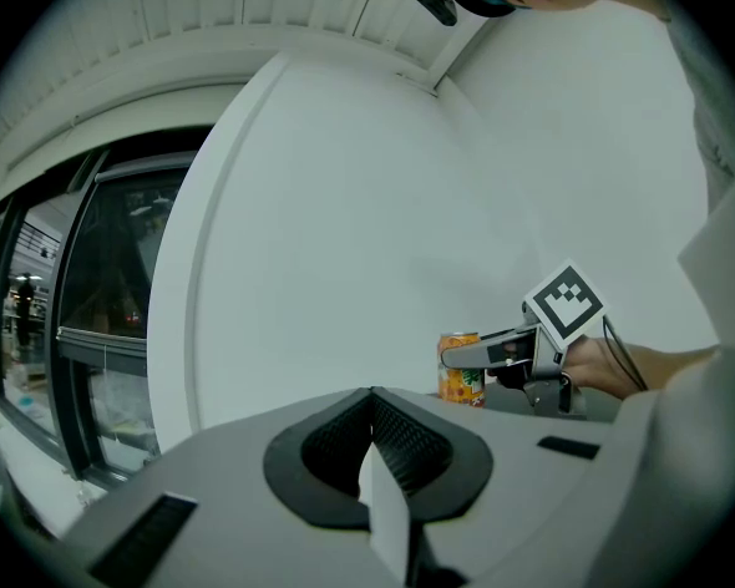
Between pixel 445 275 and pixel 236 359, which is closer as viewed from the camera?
pixel 236 359

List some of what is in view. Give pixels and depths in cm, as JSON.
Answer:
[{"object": "can", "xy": [464, 375], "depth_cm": 21.0}]

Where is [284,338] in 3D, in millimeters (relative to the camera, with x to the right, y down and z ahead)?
(-166, 89, 355)

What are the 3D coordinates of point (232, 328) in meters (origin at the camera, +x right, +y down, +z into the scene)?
(-0.268, 0.069, 0.324)

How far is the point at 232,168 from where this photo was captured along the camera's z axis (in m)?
0.373

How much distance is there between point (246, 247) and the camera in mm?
359

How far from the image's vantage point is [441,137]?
69.4 centimetres

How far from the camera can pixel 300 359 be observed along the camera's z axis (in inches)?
14.05

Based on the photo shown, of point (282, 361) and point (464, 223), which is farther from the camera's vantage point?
point (464, 223)

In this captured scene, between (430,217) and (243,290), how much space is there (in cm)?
54.5

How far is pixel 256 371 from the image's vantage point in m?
0.324

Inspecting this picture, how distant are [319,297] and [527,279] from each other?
683 millimetres

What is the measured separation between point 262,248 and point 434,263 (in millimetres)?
441

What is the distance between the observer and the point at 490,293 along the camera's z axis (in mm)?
573

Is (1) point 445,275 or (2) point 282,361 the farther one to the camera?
(1) point 445,275

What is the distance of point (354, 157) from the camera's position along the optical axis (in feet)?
1.638

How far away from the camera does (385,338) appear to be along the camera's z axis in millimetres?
424

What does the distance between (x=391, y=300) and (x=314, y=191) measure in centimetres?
34.1
